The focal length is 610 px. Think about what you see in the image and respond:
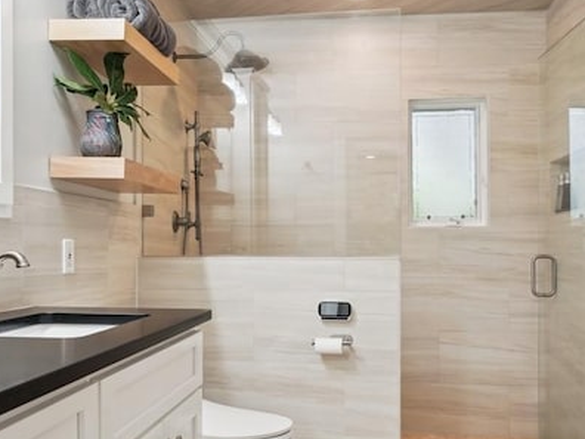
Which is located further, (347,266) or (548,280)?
(548,280)

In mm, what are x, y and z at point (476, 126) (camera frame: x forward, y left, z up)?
(3552, -1064, 536)

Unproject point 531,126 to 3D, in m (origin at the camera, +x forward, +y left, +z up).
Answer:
(3.43, -1.33, 0.52)

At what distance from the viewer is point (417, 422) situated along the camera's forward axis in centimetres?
346

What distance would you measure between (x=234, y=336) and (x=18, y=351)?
5.24 feet

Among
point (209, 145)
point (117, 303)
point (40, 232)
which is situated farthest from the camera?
point (209, 145)

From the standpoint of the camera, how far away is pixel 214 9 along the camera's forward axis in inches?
131

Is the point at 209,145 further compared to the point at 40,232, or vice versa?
the point at 209,145

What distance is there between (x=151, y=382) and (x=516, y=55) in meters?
2.97

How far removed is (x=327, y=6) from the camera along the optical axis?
11.1ft

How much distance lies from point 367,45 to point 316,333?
1.34 metres

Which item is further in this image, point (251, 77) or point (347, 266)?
point (251, 77)

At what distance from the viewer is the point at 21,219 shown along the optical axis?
67.6 inches

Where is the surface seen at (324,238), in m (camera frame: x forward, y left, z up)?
(2.68, -0.14, -0.09)

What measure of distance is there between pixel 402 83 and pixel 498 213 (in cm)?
92

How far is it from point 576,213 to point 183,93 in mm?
1913

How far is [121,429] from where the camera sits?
3.57 ft

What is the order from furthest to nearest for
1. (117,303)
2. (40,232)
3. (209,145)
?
(209,145) > (117,303) > (40,232)

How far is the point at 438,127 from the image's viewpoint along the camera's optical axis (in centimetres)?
359

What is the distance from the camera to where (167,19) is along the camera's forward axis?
303cm

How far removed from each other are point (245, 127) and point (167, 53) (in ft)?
2.37

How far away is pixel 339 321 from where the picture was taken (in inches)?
96.7

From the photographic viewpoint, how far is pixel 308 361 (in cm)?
249
